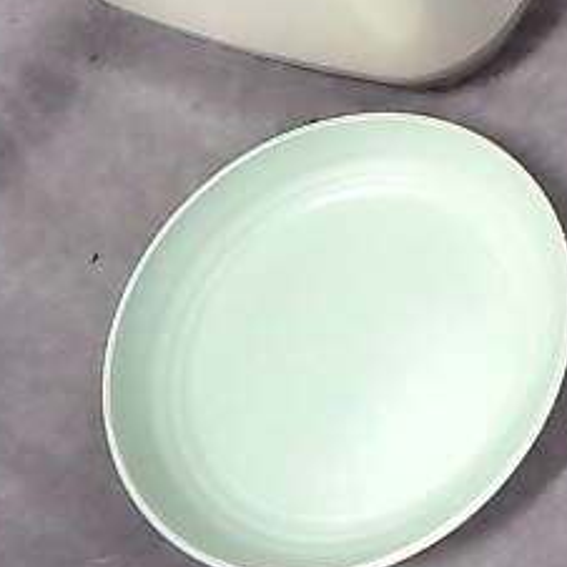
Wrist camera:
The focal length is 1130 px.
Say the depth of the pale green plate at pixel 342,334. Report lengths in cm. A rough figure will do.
46 centimetres.

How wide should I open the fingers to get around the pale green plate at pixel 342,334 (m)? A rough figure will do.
0.20 metres.

